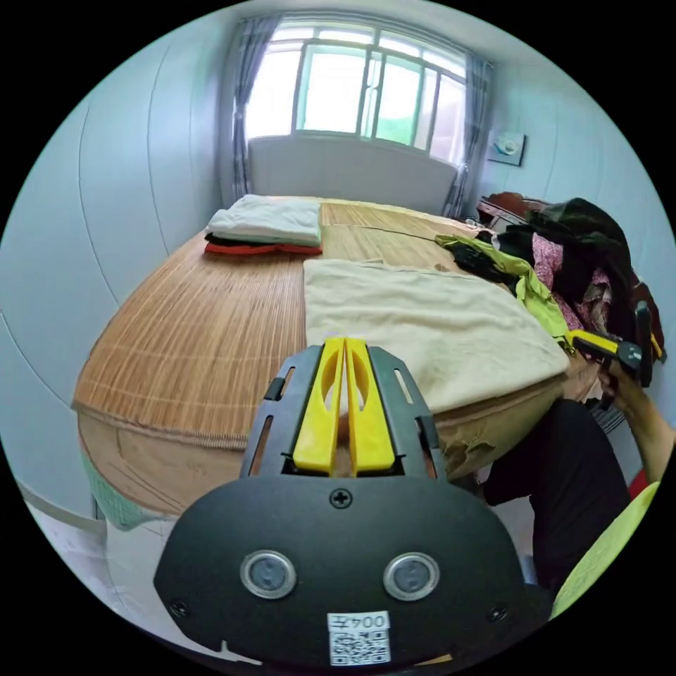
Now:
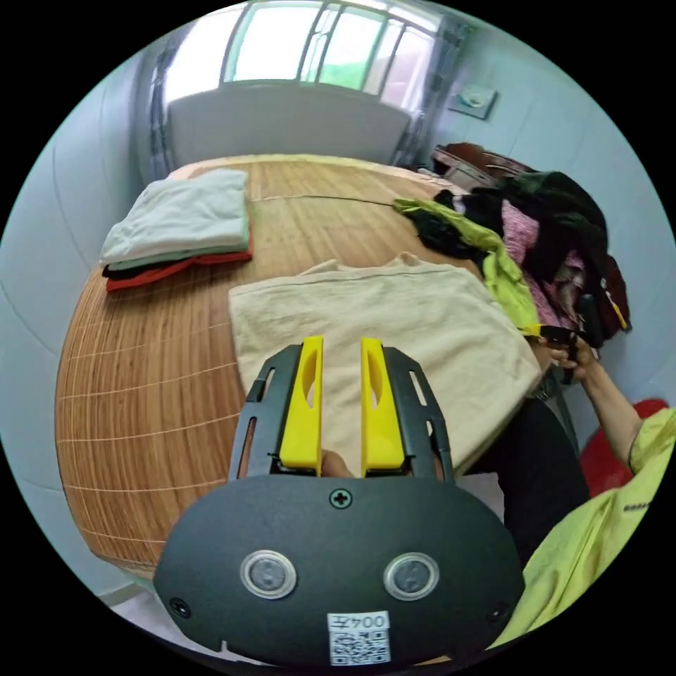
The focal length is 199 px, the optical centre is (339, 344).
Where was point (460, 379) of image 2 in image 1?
[481, 342]
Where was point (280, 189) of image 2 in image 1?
[344, 221]
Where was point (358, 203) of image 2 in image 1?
[406, 236]
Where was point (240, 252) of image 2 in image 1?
[314, 247]
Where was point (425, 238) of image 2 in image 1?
[460, 262]
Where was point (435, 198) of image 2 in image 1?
[474, 238]
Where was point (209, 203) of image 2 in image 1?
[293, 215]
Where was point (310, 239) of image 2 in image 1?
[365, 250]
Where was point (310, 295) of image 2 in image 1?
[361, 272]
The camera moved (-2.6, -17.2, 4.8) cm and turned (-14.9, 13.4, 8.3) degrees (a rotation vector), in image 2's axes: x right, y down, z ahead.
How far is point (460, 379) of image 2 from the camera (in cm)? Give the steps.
Match in image 1: (481, 342)
Lens distortion: too large to triangulate
Estimated depth ≈ 28.1 cm
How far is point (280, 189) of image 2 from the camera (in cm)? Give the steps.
Match in image 1: (344, 221)
Lens distortion: too large to triangulate
Estimated depth ≈ 53.1 cm
